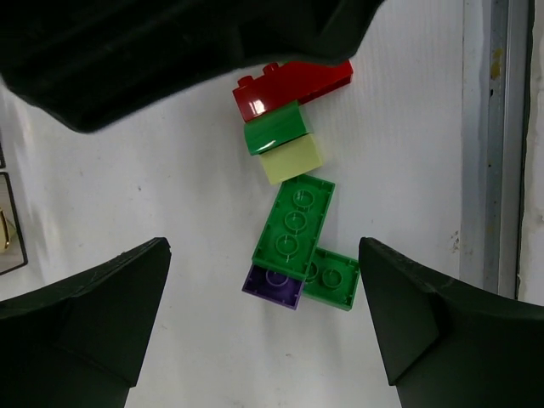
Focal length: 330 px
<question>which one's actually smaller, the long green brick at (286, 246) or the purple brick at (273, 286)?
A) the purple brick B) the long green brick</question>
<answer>A) the purple brick</answer>
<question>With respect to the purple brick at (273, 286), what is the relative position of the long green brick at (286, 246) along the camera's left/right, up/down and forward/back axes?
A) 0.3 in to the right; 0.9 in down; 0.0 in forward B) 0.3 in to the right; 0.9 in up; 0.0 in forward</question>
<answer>B) 0.3 in to the right; 0.9 in up; 0.0 in forward</answer>
